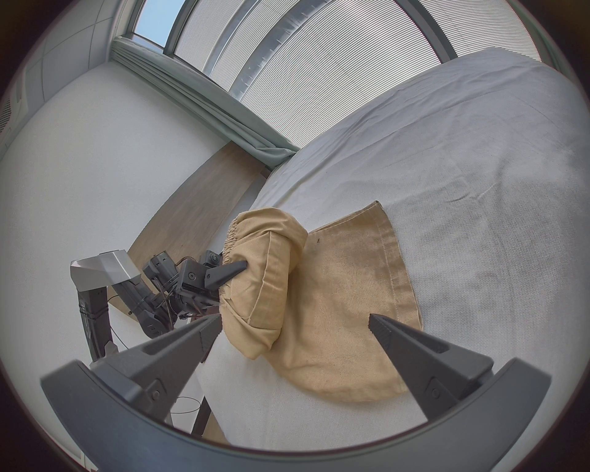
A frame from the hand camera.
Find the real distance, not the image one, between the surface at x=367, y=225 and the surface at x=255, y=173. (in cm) Close to 127.6 cm.
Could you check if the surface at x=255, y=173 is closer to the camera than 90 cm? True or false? false
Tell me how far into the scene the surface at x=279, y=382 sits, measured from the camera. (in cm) Estimated at 18.5 cm.
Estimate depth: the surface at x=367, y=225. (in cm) Around 23.4 cm.
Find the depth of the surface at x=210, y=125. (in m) The surface at x=210, y=125 sits about 1.092 m away.
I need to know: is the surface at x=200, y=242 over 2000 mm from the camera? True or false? false
